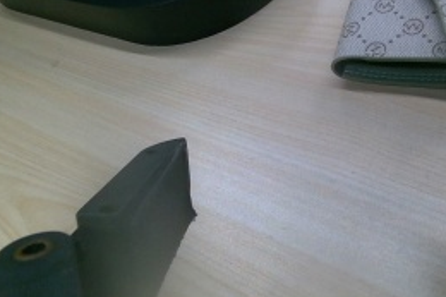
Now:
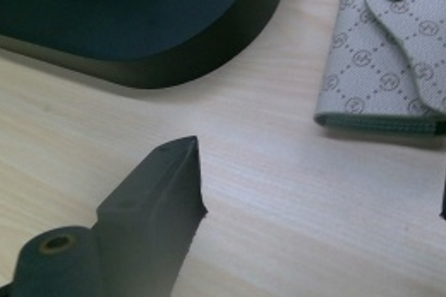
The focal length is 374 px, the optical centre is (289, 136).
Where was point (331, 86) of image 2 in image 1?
[351, 33]
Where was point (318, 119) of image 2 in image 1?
[336, 67]
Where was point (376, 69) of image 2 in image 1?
[399, 15]
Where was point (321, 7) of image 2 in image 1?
out of view
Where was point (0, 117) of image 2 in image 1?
[7, 72]
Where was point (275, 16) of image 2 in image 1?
out of view
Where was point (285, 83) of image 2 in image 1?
[302, 39]
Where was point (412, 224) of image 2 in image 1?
[434, 172]
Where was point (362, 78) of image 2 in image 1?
[385, 23]
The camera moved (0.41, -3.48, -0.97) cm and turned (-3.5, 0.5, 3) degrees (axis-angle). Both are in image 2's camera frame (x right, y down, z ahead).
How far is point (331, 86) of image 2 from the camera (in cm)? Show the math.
Same point in image 1: (351, 33)
Lens distortion: small
Without the rotation = (351, 33) rotated by (3.5, -0.5, -3) degrees = (343, 5)
Parallax in y = 5 - 86 = -81 px
Pixels from centre = 5 - 136 = -131 px
Depth = (focal length * move down - pixels from centre * move ahead) / parallax = (374 * (-3.48) - (-131) * (-0.97)) / (-81) = (-1301.52 - 127.07) / (-81) = -1428.59 / (-81) = 17.6 cm
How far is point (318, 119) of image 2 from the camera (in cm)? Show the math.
Same point in image 1: (336, 67)
Lens distortion: small
Without the rotation = (336, 67) rotated by (3.5, -0.5, -3) degrees = (329, 41)
Parallax in y = 41 - 119 = -78 px
Pixels from centre = 41 - 136 = -95 px
Depth = (focal length * move down - pixels from centre * move ahead) / parallax = (374 * (-3.48) - (-95) * (-0.97)) / (-78) = (-1301.52 - 92.15) / (-78) = -1393.67 / (-78) = 17.9 cm
